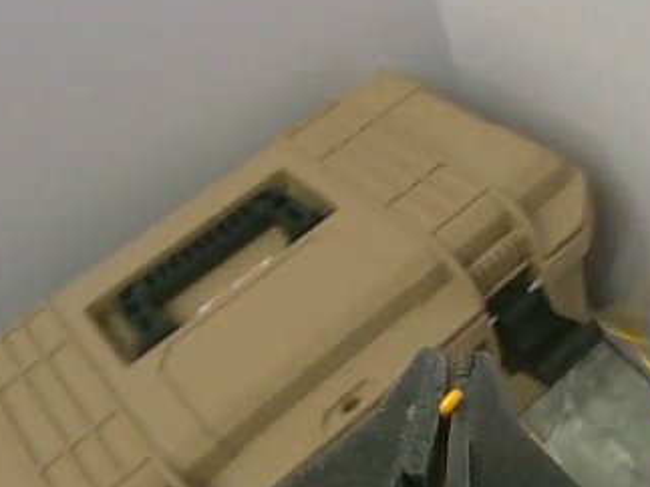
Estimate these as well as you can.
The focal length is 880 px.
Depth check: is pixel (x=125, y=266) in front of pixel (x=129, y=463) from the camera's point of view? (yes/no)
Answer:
No
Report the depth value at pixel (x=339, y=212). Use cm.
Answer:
59.9 centimeters
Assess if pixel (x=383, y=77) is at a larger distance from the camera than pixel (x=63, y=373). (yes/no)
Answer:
Yes
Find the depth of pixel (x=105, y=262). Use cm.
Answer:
64.8 centimeters
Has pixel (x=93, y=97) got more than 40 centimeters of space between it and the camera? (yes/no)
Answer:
Yes
